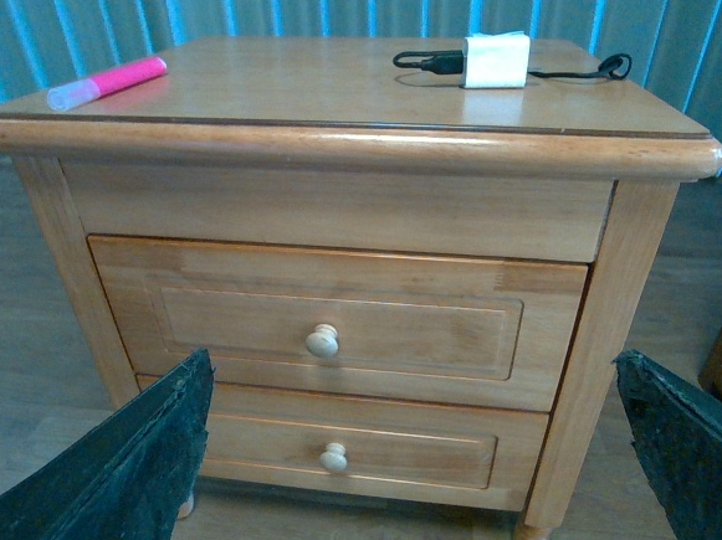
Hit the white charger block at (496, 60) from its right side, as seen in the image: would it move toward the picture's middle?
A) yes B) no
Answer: A
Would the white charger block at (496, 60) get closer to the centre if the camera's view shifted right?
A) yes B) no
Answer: A
